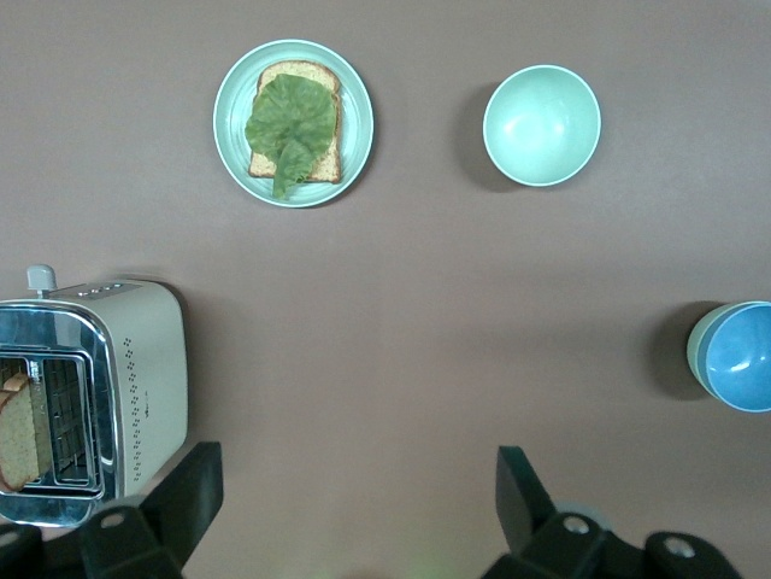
Would swinging the camera left bring the green bowl @ (x=542, y=115) closer to the middle of the image?
[1] yes [2] no
Answer: 2
In photo terms, if a rope tied to the green plate @ (x=239, y=85) is pulled leftwards, does the green plate @ (x=239, y=85) move away from the centre or toward the centre?
[1] away from the centre [2] toward the centre
Answer: 1
The green plate @ (x=239, y=85) should sit in the middle of the final image. Trimming is not allowed, only adding canvas: which side, right or left?
[1] right [2] left
Answer: 2
